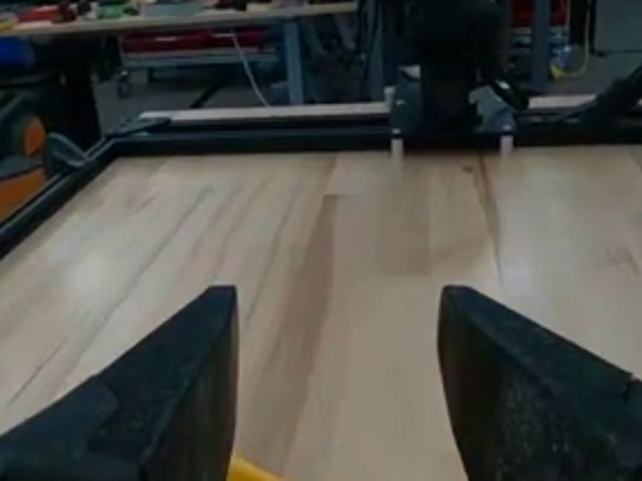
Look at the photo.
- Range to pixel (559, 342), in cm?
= 8.7
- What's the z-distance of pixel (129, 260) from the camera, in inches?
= 22.4
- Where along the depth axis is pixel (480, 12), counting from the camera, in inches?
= 27.3
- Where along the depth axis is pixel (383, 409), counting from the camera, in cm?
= 38.8
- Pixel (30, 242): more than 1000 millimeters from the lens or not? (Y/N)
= N
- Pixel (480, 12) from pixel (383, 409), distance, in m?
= 0.448
